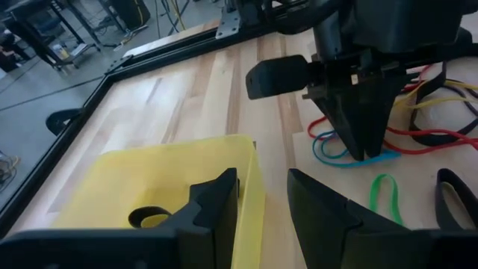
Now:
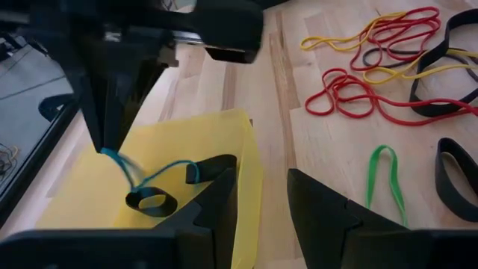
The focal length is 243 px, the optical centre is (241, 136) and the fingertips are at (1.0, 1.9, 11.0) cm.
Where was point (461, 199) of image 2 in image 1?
[459, 228]
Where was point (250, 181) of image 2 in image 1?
[253, 206]
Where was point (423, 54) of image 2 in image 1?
[421, 84]
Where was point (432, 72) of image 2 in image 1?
[430, 103]
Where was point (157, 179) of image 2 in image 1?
[161, 199]
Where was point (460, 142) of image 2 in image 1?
[458, 173]
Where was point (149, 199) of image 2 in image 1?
[151, 218]
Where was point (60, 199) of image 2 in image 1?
[66, 212]
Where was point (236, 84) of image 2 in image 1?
[240, 108]
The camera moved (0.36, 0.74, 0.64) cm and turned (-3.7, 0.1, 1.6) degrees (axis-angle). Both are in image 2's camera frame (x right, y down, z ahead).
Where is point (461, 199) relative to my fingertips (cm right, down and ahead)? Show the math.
In image 1: (459, 228)
Lens distortion: small
Without the rotation = (459, 228) rotated by (3.7, -0.1, -1.6) degrees = (456, 204)
Parallax in x = 456 - 461 = -5 px, too small to triangulate
Estimated depth ≈ 15.5 cm
Right of the camera ≈ 14.3 cm
Down from the camera ≈ 4.1 cm
From the fingertips = (right, down, depth) - fingertips = (14.3, 4.1, 15.5) - (1.0, 1.9, 11.0) = (13.3, 2.2, 4.5) cm
Would closing now pinch that exact spot? no
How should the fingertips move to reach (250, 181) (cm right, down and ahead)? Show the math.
In image 1: (253, 206)
Lens distortion: small
Without the rotation = (253, 206) rotated by (3.7, -0.1, -1.6) degrees = (254, 189)
Parallax in y = 189 - 181 = 8 px, too small to triangulate
Estimated depth ≈ 19.6 cm
Right of the camera = (x - centre x) · depth / focal length = (250 - 241) · 19.6 / 243 = 0.7 cm
Down from the camera = (y - centre y) · depth / focal length = (181 - 136) · 19.6 / 243 = 3.6 cm
From the fingertips = (right, down, depth) - fingertips = (0.7, 3.6, 19.6) - (1.0, 1.9, 11.0) = (-0.3, 1.7, 8.6) cm
Would closing now pinch that exact spot? no
